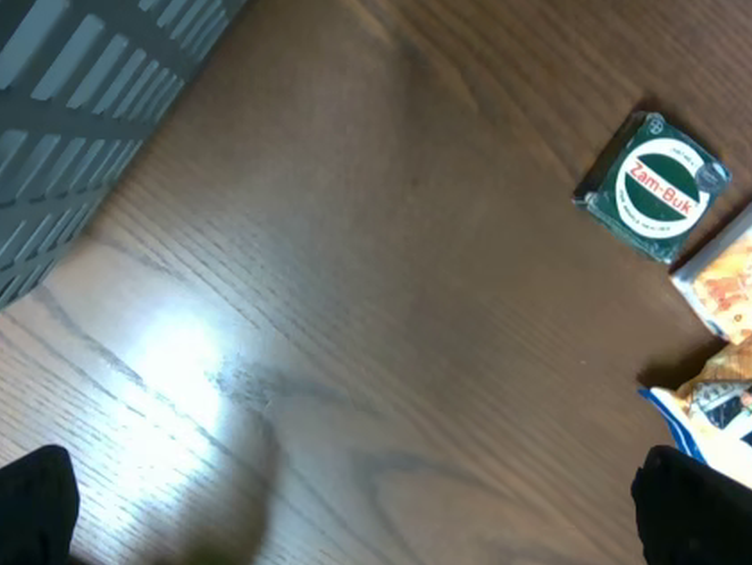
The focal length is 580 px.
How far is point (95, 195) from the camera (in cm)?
28.6
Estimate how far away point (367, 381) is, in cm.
36.1
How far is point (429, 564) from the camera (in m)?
0.381
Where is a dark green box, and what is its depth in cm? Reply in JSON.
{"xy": [654, 183], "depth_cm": 32.7}
